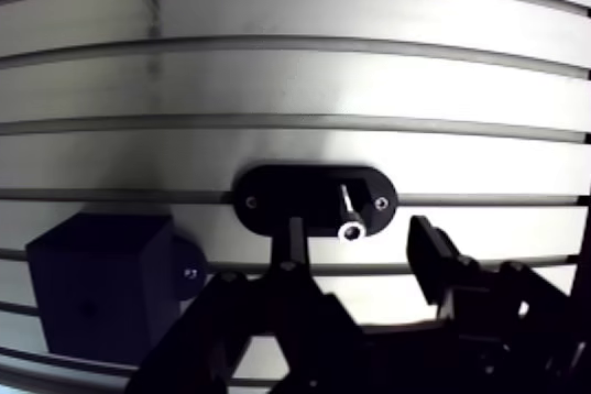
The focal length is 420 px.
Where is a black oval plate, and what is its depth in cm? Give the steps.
Location: (283, 195)
Opposite edges: (230, 197), (397, 204)
Apparent span = √((397 - 230)² + (204 - 197)²) = 167 px
Physical span ≈ 10.6 cm
Depth = focal length · physical span / apparent span = 420 · 10.6 / 167 = 26.7 cm
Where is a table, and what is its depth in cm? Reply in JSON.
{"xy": [370, 78], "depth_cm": 25.7}
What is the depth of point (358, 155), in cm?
26.8
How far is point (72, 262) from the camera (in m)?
0.210
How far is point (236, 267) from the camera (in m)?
0.291
